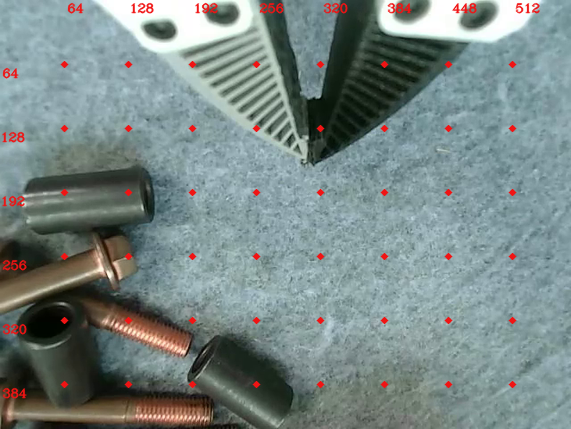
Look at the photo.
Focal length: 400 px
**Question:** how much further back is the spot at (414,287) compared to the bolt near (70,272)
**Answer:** Approximately 3.0 cm.

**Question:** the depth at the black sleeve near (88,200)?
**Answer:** It's 11.9 cm away.

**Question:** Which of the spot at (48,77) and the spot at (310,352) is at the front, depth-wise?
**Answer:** Pretty sure it's the spot at (48,77).

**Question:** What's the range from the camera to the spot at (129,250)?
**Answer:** 12.8 cm or so.

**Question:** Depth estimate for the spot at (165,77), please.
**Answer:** I'd say 13.0 cm.

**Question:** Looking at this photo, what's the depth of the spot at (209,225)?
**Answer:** Around 13.8 cm.

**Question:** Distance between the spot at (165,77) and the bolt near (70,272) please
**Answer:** 6.7 cm

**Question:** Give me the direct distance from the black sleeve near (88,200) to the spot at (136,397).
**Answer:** It's about 7.1 cm.

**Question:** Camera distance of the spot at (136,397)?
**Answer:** The depth is 14.0 cm.

